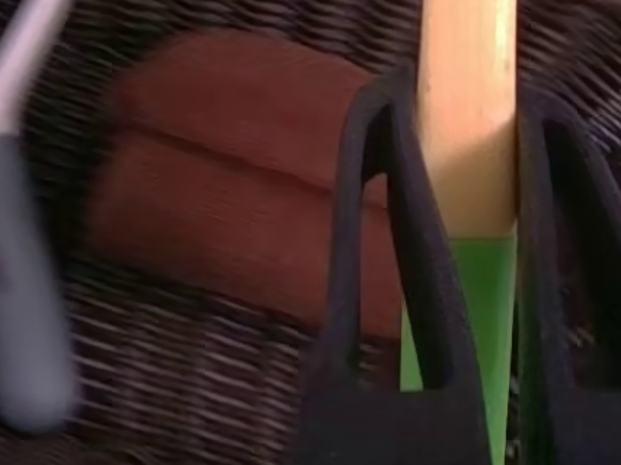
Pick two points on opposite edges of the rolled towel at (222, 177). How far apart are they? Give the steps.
Real size ≈ 7.1 cm
Endpoints: (201, 287), (250, 33)
Apparent size = √((250 − 201)² + (287 − 33)²) = 259 px
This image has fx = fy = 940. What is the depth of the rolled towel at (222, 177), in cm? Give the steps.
Distance = focal length × real size / apparent size = 940 × 7.1 / 259 = 25.8 cm
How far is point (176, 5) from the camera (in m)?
0.311
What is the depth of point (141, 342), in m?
0.291
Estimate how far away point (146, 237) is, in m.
0.252
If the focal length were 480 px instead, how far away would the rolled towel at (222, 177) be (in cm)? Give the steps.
Distance = focal length × real size / apparent size = 480 × 7.1 / 259 = 13.2 cm
